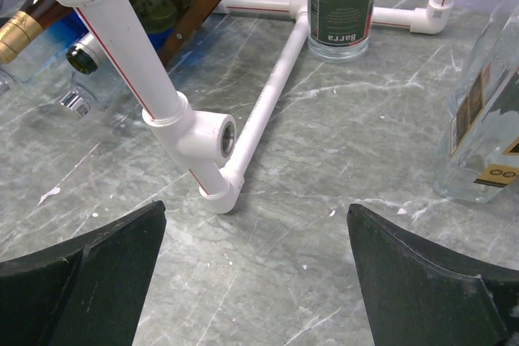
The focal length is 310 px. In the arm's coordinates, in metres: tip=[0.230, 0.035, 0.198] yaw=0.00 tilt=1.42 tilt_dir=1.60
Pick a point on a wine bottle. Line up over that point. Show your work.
Wine bottle: pixel (1, 50)
Going straight down, the gripper lands at: (288, 290)
Offset right in the picture ≈ -0.318 m
Offset up in the picture ≈ 0.247 m
Picture right, in the arm's axes = (cos(yaw), sin(yaw)) = (cos(0.00), sin(0.00)) = (1.000, 0.000)
Picture up, in the arm's axes = (-sin(yaw), cos(yaw)) = (0.000, 1.000)
Move = offset right × picture right + offset up × picture up = -0.318 × (1.000, 0.000) + 0.247 × (0.000, 1.000) = (-0.318, 0.247) m
Goal = tip + move = (0.230, 0.035) + (-0.318, 0.247) = (-0.088, 0.282) m
Distance to move = √((-0.318)² + 0.247²) = 0.403 m
Lined up before the move (within 0.02 m)? 0.403 ≥ 0.02, so no
